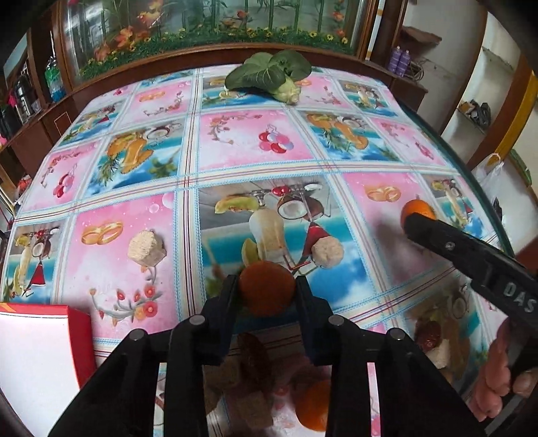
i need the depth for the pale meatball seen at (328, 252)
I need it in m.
0.141 m
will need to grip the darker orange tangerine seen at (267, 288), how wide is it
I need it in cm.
3.1 cm
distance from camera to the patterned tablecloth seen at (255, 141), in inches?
8.8 in
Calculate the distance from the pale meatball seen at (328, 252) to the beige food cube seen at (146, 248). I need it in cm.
12.9 cm
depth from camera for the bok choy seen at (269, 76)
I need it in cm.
25.9 cm
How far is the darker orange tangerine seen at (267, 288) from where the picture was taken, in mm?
107 mm
